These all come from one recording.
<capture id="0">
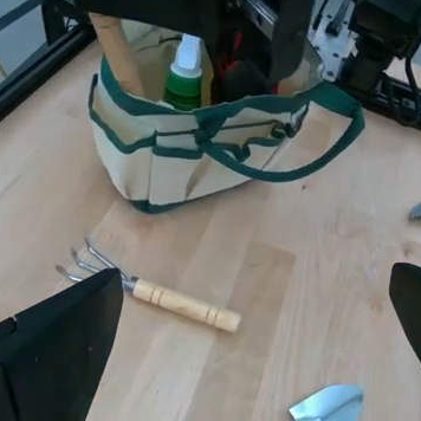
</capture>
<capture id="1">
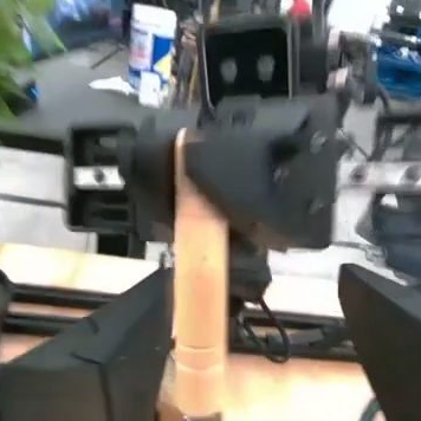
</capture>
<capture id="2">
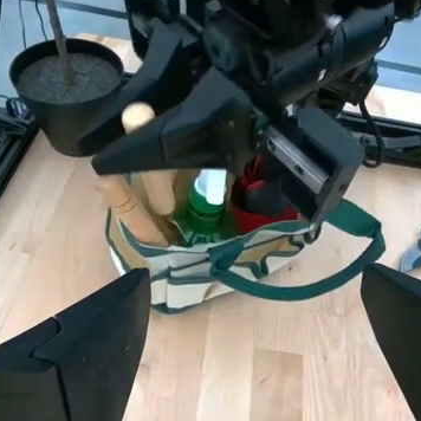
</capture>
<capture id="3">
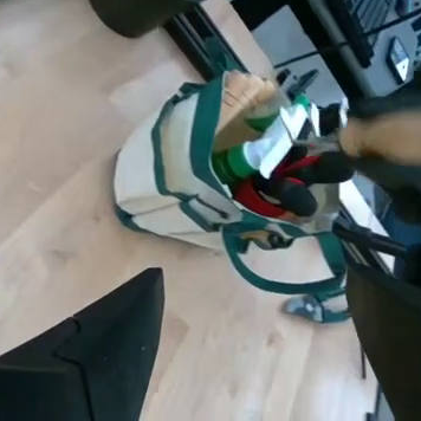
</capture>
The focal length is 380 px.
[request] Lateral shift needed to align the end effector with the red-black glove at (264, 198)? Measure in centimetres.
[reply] right: 2.9 cm
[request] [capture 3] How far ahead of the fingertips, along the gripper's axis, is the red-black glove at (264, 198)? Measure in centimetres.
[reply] ~22.1 cm
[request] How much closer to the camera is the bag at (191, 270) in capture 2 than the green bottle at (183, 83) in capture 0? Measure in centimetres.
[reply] 7.7 cm
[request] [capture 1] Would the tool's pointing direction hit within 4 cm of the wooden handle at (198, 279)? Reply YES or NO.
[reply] YES
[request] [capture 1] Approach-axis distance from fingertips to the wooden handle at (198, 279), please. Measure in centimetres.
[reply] ~0.5 cm
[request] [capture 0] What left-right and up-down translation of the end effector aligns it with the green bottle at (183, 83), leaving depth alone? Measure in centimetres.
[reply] left: 4.1 cm, up: 4.7 cm
